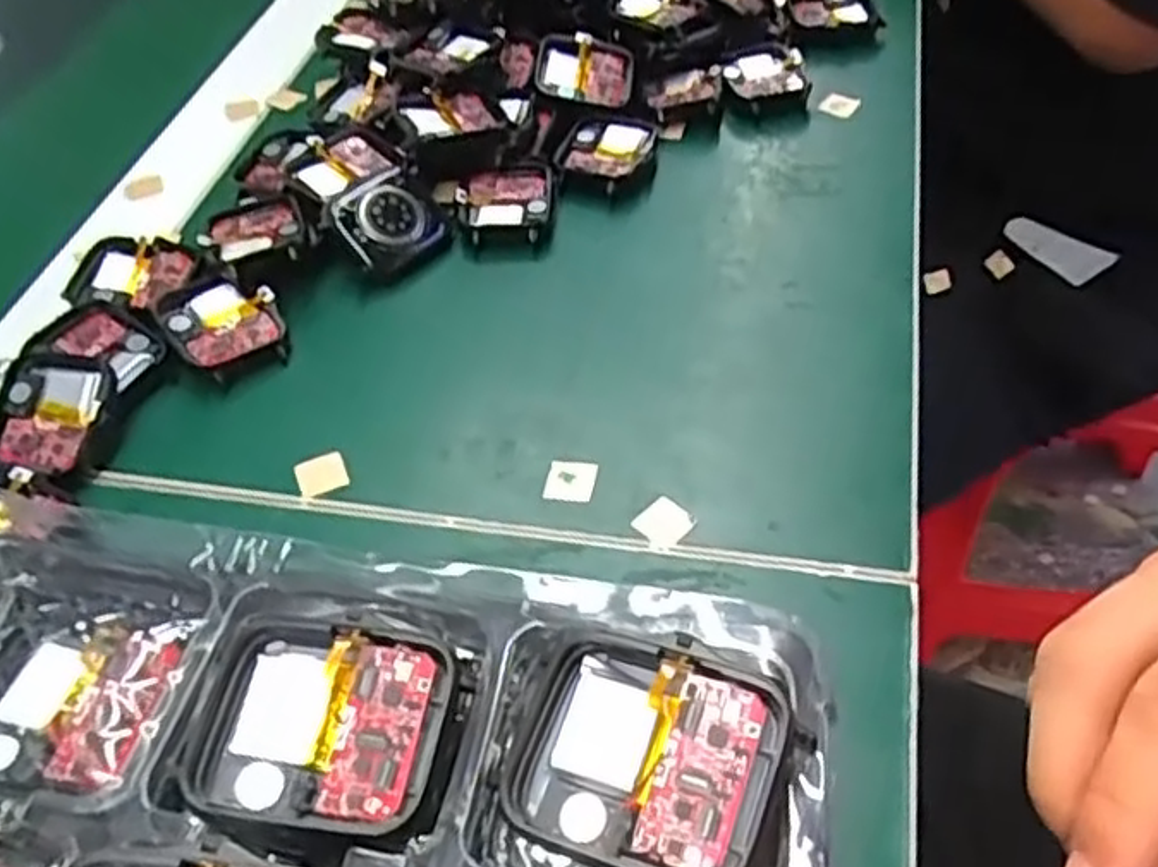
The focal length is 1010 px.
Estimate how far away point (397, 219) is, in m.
0.385
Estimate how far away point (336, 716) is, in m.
0.173
